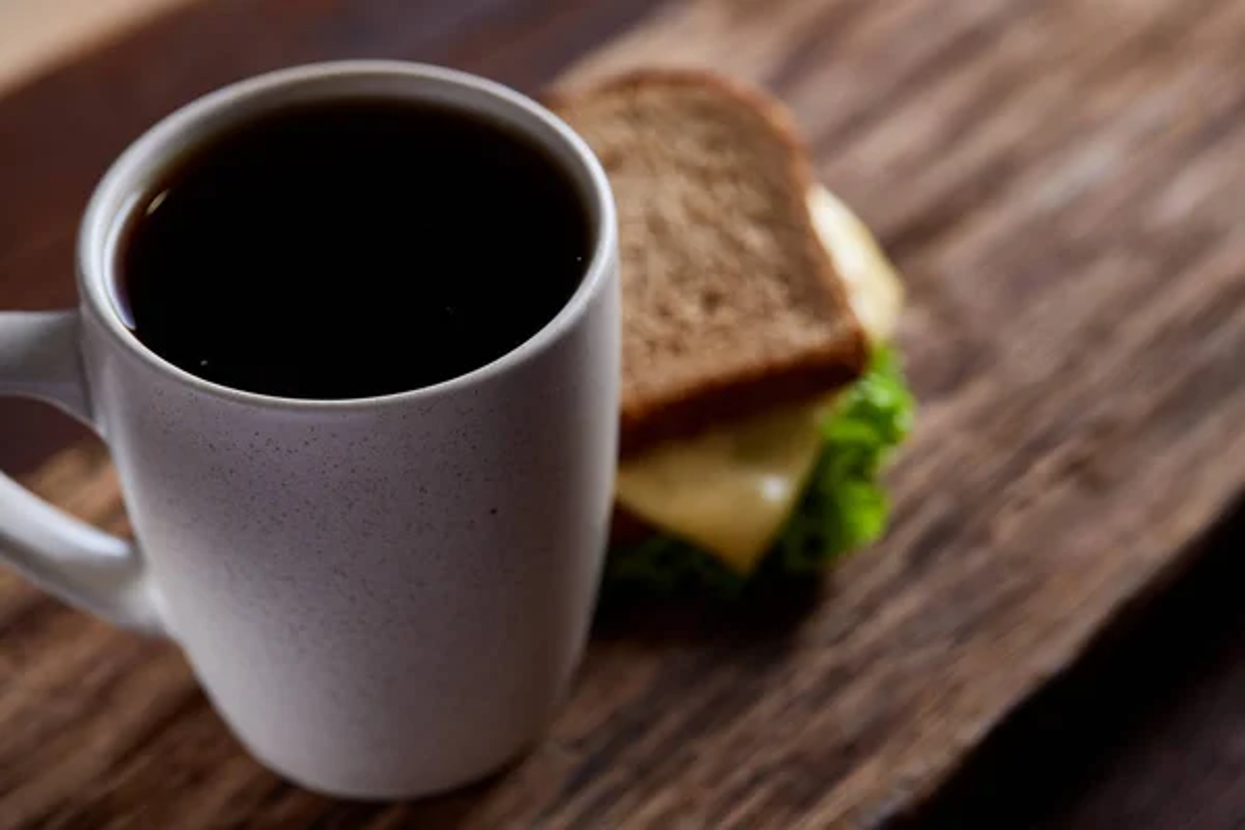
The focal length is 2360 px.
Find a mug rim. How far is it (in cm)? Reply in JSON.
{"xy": [293, 77], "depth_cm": 40.1}
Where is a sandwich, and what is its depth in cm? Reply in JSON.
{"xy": [739, 341], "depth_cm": 47.8}
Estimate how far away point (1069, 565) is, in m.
0.472
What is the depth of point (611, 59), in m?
0.585
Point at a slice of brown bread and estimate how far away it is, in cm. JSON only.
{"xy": [712, 254], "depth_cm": 49.8}
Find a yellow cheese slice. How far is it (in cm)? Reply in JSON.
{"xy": [770, 445], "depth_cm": 47.9}
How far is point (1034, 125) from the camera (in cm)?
57.4
